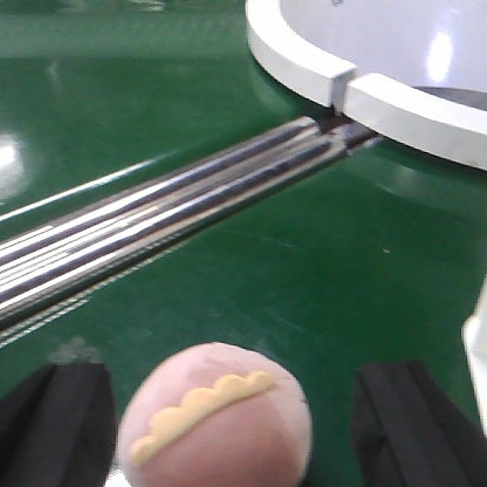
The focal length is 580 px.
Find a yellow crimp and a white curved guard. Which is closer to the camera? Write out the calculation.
Yellow crimp: pixel (198, 407), depth ≈ 24.4 cm
White curved guard: pixel (422, 100), depth ≈ 50.8 cm
Depths: 24.4 < 50.8
Closer: yellow crimp
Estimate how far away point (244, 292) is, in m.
0.402
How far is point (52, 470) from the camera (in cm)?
8.2
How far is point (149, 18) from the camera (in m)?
0.795
